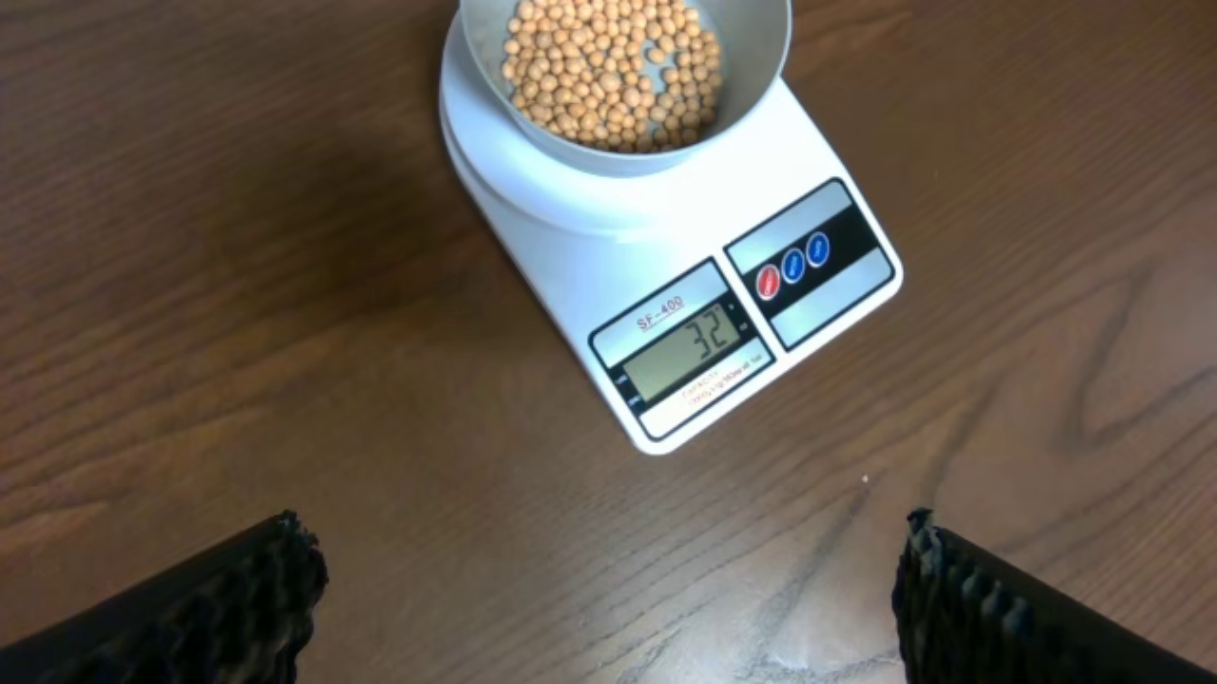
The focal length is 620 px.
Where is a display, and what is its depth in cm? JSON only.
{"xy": [704, 339], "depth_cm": 27.2}
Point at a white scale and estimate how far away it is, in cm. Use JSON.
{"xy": [704, 266], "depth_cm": 27.3}
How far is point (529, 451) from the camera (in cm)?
27.4
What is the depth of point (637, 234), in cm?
26.7
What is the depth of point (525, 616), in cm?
26.4
